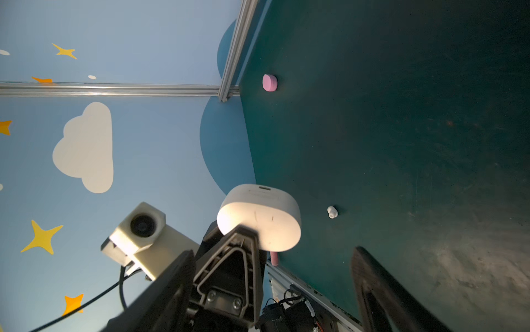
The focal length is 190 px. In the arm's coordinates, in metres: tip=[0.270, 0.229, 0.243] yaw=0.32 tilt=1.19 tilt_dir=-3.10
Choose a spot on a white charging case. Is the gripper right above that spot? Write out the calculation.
White charging case: at (262, 208)
Where the gripper would land: (480, 184)
Error right in the picture ≈ -0.026 m
Error up in the picture ≈ 0.011 m (measured in the arm's xy plane; from this camera angle, the point appears below the landing spot)
Picture right, in the arm's axes = (cos(yaw), sin(yaw)) = (cos(0.32), sin(0.32)) = (0.949, 0.315)
Picture up, in the arm's axes = (-sin(yaw), cos(yaw)) = (-0.315, 0.949)
Move = error right × picture right + error up × picture up = -0.026 × (0.949, 0.315) + 0.011 × (-0.315, 0.949) = (-0.028, 0.002) m
Goal = tip + move = (0.270, 0.229) + (-0.028, 0.002) = (0.242, 0.231) m
Length of the move = √((-0.028)² + 0.002²) = 0.028 m
Lined up (within 0.02 m)? 0.028 ≥ 0.02, so no
